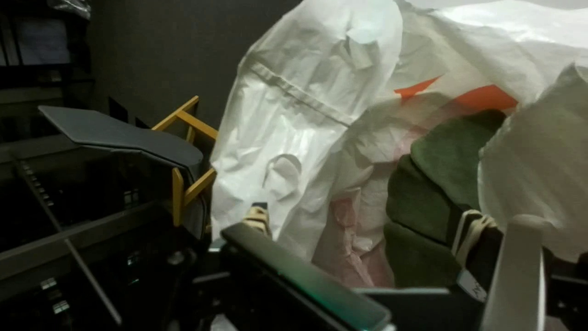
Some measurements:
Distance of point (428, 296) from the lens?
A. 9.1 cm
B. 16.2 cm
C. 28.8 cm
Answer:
A
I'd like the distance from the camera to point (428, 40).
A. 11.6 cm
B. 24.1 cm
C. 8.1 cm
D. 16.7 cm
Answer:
B
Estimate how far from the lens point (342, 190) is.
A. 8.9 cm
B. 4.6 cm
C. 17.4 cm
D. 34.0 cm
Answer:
D
